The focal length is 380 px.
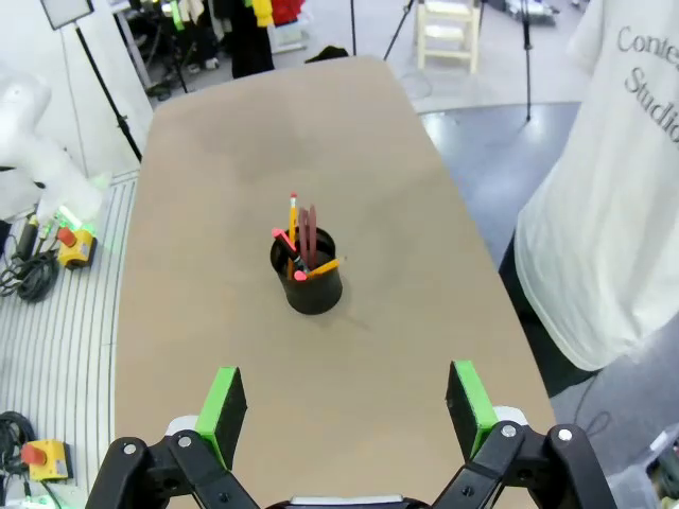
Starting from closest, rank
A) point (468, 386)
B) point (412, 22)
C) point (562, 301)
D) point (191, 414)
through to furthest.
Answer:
point (468, 386) → point (191, 414) → point (562, 301) → point (412, 22)

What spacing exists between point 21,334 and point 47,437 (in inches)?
11.37

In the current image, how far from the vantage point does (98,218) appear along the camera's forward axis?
85.8 cm

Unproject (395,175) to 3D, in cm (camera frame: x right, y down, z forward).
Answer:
(9.8, -15.8, 66.2)

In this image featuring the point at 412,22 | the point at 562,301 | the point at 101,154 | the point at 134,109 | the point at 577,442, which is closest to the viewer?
the point at 577,442

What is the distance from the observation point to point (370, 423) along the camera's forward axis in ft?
1.47

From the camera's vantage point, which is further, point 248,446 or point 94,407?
point 94,407

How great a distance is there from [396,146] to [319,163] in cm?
14.9

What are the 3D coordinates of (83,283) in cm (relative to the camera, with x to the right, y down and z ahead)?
(-60.1, 4.3, 76.6)

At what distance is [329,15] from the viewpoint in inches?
123.73

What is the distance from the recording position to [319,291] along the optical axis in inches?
19.19

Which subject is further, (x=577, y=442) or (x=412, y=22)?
(x=412, y=22)

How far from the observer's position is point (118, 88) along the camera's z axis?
5.190ft

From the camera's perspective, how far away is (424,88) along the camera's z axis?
94.07 inches

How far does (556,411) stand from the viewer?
3.994ft

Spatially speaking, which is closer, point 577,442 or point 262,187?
point 577,442

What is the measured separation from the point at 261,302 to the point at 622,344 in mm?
570

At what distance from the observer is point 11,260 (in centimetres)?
77.6

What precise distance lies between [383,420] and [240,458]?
188 millimetres

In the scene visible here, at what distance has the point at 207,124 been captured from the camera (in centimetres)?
79.7

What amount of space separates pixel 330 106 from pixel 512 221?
1308 millimetres

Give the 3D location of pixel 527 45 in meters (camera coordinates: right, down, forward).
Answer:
(1.097, -1.284, 1.800)

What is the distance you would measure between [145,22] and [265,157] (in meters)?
3.15
